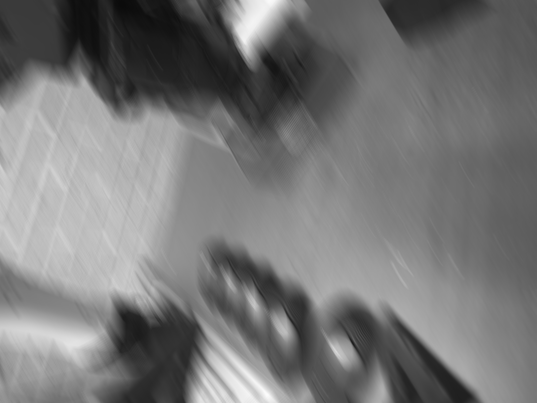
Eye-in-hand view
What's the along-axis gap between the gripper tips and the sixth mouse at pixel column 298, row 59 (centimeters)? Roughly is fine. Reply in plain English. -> Looks like 24 centimeters.
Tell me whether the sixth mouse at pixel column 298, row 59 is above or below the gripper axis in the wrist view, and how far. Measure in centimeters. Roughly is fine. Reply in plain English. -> 11 centimeters up relative to the gripper axis.
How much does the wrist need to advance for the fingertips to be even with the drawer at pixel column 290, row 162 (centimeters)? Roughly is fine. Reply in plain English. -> Roughly 25 centimeters.
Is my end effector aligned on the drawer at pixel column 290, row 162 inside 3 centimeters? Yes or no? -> yes
